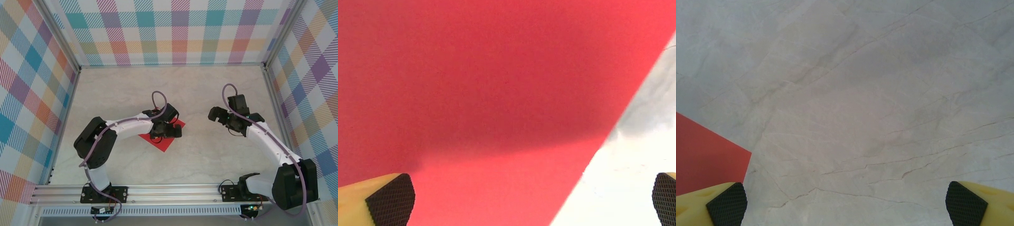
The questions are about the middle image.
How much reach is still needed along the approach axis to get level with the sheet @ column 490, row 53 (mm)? 30 mm.
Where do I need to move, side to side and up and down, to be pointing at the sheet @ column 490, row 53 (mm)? Left 17 mm, up 42 mm.
